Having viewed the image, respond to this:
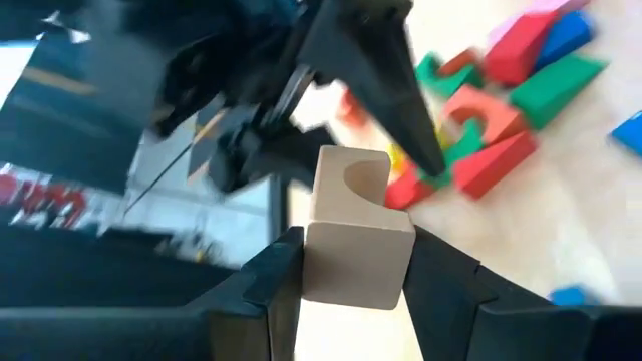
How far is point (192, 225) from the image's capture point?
9.315 ft

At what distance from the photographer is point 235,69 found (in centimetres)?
15.3

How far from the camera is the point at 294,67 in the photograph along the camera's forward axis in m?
0.15

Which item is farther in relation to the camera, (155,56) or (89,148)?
(89,148)

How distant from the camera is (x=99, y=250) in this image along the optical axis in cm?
125.3

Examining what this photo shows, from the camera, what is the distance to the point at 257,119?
17.8 cm

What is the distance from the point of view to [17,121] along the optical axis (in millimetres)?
2998

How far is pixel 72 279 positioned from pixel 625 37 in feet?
4.84

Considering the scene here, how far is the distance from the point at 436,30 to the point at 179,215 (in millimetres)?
3148

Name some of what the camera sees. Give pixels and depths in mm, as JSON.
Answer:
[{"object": "plain wooden arch block", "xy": [354, 226], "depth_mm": 87}]

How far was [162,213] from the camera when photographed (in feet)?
11.22

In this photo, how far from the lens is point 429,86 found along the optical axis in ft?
1.01

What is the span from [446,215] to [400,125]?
183 millimetres

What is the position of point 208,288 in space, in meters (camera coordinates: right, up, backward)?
(-0.518, -0.469, -1.450)

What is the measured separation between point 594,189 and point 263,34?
23.3 centimetres

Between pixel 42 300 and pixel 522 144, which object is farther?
pixel 42 300

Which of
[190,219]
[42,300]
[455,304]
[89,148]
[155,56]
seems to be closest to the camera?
[455,304]

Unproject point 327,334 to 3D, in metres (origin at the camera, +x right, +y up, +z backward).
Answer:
(0.004, -0.158, -0.340)
